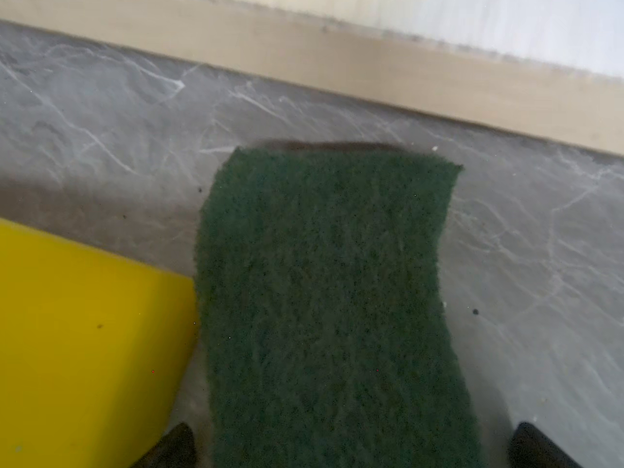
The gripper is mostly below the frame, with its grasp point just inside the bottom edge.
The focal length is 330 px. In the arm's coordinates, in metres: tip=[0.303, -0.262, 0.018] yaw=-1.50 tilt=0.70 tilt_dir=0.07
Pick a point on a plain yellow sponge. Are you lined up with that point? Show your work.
Plain yellow sponge: pixel (24, 351)
Spot straight below the gripper: (351, 446)
Error right in the image ≈ -0.077 m
Error up in the image ≈ 0.026 m
Image right, in the arm's axes = (cos(yaw), sin(yaw)) = (cos(-1.50), sin(-1.50)) = (0.071, -0.997)
Image up, in the arm's axes = (-sin(yaw), cos(yaw)) = (0.997, 0.071)
Move = error right × image right + error up × image up = -0.077 × (0.071, -0.997) + 0.026 × (0.997, 0.071) = (0.020, 0.079) m
New position = tip + move = (0.303, -0.262) + (0.020, 0.079) = (0.323, -0.183) m
Length of the move = √(0.020² + 0.079²) = 0.081 m
Lined up (within 0.02 m)? 0.081 ≥ 0.02, so no
